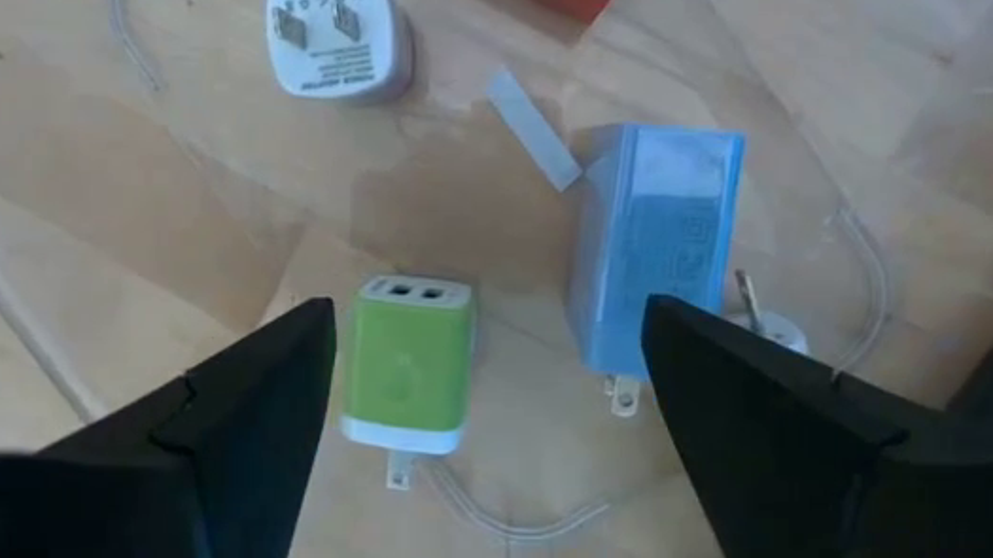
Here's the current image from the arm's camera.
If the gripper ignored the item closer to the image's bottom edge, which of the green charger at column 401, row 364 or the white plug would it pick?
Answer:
The white plug
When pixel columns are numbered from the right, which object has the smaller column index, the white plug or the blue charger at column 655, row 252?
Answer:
The blue charger
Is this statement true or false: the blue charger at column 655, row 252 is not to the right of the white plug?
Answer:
False
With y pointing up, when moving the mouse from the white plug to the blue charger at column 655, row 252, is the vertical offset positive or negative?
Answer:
Negative
